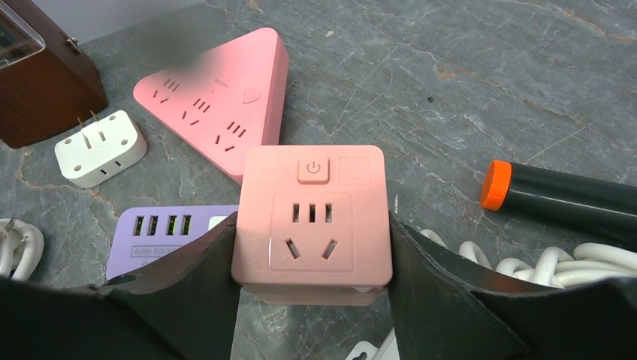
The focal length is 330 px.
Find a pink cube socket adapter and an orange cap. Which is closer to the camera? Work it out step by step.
Pink cube socket adapter: pixel (312, 254), depth ≈ 11.8 cm
Orange cap: pixel (496, 183), depth ≈ 19.6 cm
Compare the depths: 11.8 < 19.6
Closer: pink cube socket adapter
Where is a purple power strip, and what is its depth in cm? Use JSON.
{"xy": [155, 229], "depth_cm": 20.3}
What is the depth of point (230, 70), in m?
0.258
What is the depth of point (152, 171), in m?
0.267
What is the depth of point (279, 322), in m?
0.196
